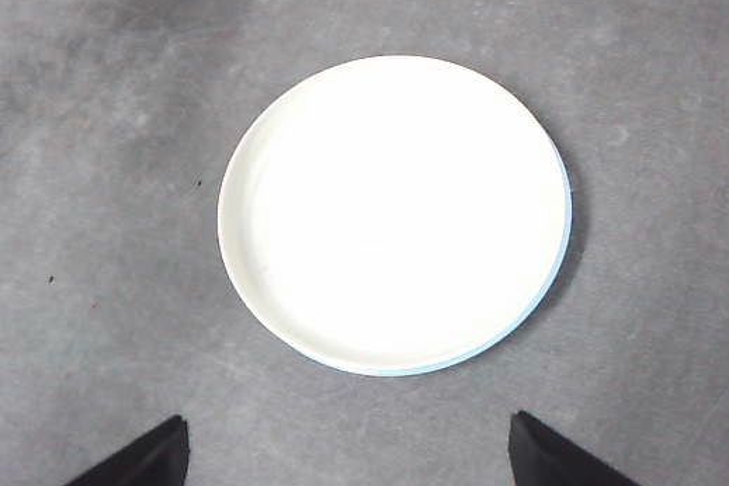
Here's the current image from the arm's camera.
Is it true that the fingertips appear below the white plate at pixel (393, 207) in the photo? Yes.
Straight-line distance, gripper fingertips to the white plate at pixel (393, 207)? 28.6 cm.
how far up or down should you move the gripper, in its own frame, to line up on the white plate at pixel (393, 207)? 2.7 cm down.
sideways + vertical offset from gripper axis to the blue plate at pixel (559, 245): 11.5 cm right, then 3.3 cm down.
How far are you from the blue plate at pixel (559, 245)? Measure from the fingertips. 25.5 cm.
